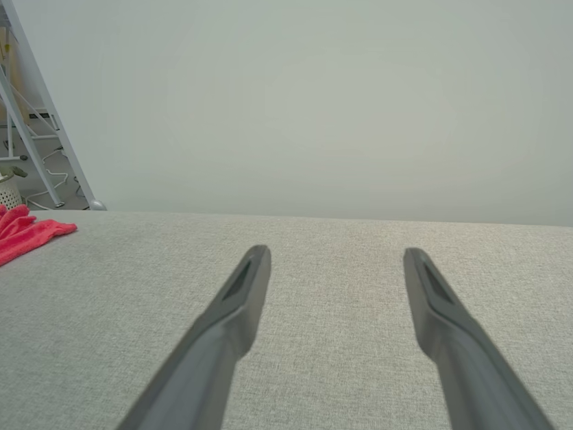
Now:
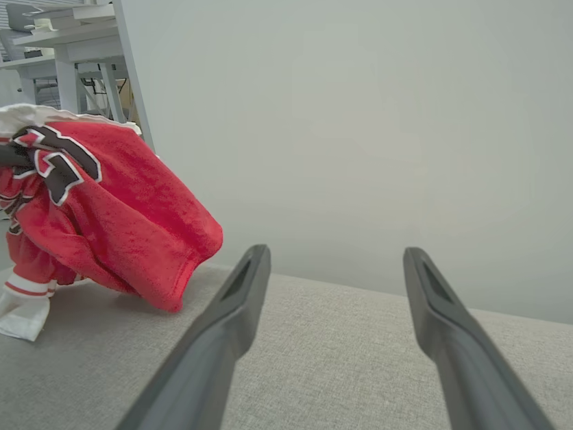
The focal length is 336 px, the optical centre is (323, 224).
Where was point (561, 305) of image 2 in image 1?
[433, 214]
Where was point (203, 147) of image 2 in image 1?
[110, 103]
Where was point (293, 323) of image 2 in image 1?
[220, 243]
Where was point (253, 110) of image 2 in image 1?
[158, 62]
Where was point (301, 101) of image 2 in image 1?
[205, 52]
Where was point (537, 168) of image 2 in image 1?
[407, 106]
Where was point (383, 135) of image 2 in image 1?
[283, 83]
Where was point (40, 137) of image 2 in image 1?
moved
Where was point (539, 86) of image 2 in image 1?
[402, 37]
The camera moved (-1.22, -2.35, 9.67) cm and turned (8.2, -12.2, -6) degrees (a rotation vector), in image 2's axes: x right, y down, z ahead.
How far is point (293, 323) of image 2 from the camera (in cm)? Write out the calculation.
Same point in image 1: (220, 243)
Lens distortion: small
With the camera's turn undone = (220, 243) rotated by (-8.2, 12.2, 6) degrees = (290, 283)
Shift in y = 283 - 323 = -40 px
Pixels from centre = 283 - 224 = 59 px
Depth = (focal length · move down - pixels from centre · move ahead) / shift = (336 · (-2.35) - 59 · 9.67) / (-40) = (-789.6 - 570.53) / (-40) = -1360.13 / (-40) = 34.0 cm
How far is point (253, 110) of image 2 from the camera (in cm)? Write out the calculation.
Same point in image 1: (158, 62)
Lens distortion: small
With the camera's turn undone = (158, 62) rotated by (-8.2, 12.2, 6) degrees = (259, 116)
Shift in x = 259 - 253 = 6 px, too small to triangulate
Depth by eye ≈ 59.8 cm
